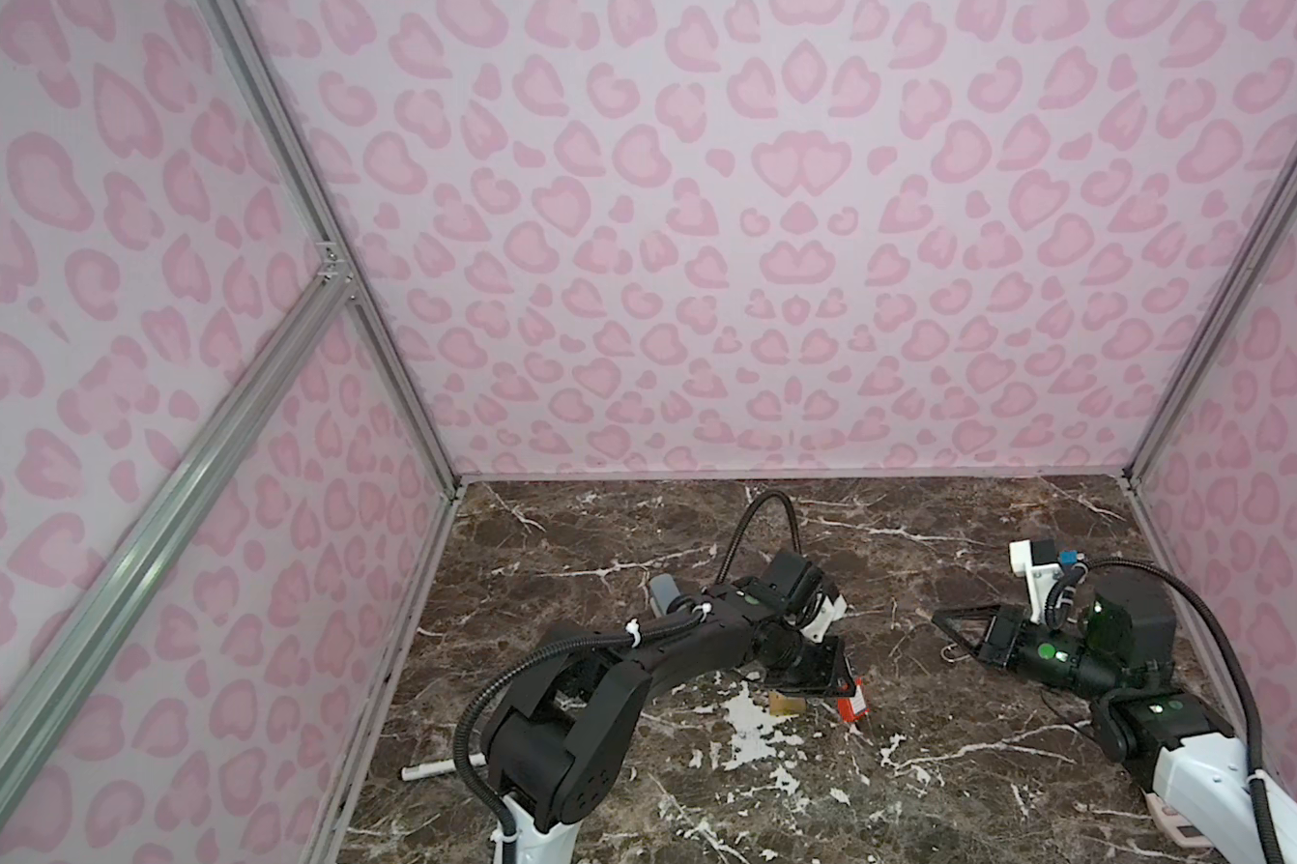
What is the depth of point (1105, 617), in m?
0.632
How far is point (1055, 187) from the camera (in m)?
0.906
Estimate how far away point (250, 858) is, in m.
0.804
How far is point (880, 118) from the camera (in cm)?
84.8
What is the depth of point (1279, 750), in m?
0.956
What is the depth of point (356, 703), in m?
1.012
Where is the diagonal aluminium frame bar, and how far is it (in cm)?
(22, 705), 53.5 cm
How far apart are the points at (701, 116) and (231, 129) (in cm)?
50.6
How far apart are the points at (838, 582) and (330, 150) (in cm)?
85.2
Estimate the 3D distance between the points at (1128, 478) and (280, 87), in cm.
132.5
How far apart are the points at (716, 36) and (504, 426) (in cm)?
65.6
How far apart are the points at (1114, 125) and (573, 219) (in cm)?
66.7
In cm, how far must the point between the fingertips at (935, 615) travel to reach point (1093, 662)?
16.9
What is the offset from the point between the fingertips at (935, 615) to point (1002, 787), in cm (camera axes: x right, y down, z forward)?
10.9, 22.3, 10.5
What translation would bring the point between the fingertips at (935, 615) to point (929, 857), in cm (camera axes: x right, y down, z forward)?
0.6, 28.6, 5.1
